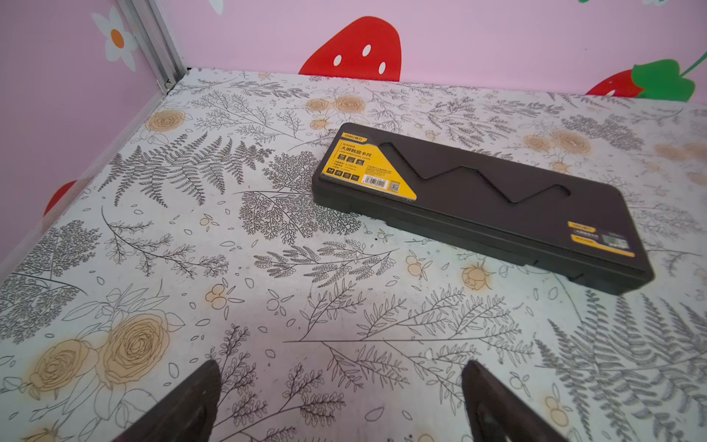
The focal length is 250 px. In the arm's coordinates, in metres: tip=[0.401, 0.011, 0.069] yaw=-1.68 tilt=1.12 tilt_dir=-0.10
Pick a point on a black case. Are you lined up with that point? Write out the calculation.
Black case: pixel (499, 207)
Where the gripper would land if lowered straight down: (341, 395)
Error right in the image ≈ 0.123 m
Error up in the image ≈ 0.111 m
Image right, in the arm's axes = (cos(yaw), sin(yaw)) = (cos(-1.68), sin(-1.68)) = (-0.109, -0.994)
Image up, in the arm's axes = (-sin(yaw), cos(yaw)) = (0.994, -0.109)
Move = error right × image right + error up × image up = 0.123 × (-0.109, -0.994) + 0.111 × (0.994, -0.109) = (0.097, -0.134) m
Goal = tip + move = (0.401, 0.011) + (0.097, -0.134) = (0.498, -0.123) m
Length of the move = √(0.097² + (-0.134)²) = 0.165 m
Lined up (within 0.02 m)? 0.165 ≥ 0.02, so no
